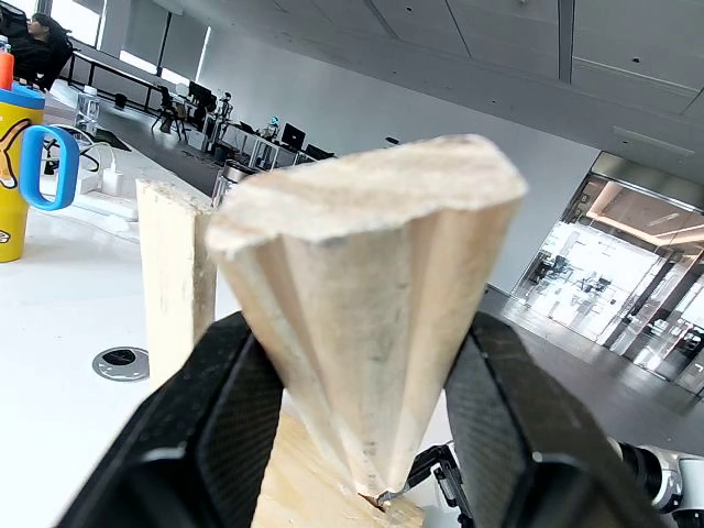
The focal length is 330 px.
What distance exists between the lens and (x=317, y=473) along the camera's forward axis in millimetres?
303

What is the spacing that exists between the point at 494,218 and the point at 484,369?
2.8cm

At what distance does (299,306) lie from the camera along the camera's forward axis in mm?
61

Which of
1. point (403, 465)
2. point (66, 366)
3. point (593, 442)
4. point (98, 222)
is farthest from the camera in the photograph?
point (98, 222)

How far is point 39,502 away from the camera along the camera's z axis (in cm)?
22.0

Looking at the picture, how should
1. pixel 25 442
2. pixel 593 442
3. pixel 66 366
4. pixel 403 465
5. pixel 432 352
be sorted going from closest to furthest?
1. pixel 593 442
2. pixel 432 352
3. pixel 403 465
4. pixel 25 442
5. pixel 66 366

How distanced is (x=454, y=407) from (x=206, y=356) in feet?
0.180

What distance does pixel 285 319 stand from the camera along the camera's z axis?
0.208 feet

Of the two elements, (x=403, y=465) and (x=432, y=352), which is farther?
(x=403, y=465)

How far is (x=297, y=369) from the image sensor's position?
0.074 m

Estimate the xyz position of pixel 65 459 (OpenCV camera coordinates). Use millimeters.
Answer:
(-225, 131, 252)

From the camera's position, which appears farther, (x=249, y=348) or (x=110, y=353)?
(x=110, y=353)

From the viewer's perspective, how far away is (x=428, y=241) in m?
0.055

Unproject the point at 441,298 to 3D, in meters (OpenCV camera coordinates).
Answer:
(0.015, 0.002, 0.061)

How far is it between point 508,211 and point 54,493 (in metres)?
0.334

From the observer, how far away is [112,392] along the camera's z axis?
1.053 feet

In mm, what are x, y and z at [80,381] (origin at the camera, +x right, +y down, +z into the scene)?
(-265, 89, 317)

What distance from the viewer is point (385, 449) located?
10.1 cm

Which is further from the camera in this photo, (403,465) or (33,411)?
(33,411)

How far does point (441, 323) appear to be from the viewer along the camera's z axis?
0.065 m

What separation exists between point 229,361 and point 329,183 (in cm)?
3.8

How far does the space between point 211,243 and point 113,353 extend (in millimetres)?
392

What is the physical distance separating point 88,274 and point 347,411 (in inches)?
21.53
